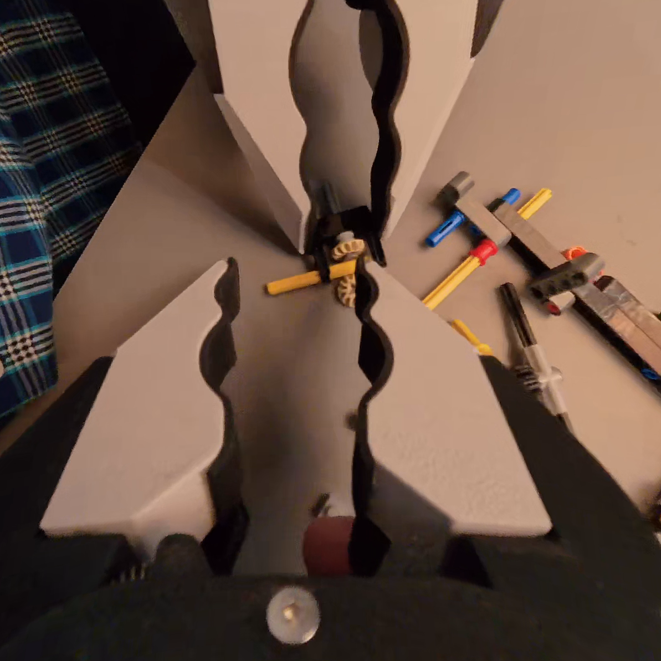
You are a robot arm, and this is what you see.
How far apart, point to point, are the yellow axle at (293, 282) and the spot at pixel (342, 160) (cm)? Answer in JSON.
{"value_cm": 5.6}
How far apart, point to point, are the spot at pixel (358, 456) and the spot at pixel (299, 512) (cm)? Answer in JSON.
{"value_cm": 8.8}
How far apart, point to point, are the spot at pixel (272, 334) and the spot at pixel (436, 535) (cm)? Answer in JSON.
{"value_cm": 10.6}
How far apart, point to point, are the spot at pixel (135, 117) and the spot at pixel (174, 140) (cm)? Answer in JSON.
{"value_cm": 6.2}
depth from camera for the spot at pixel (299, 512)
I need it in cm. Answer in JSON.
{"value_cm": 15.5}
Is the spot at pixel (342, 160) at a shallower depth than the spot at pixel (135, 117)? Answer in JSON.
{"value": true}
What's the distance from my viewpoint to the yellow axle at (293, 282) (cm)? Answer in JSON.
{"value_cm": 16.1}
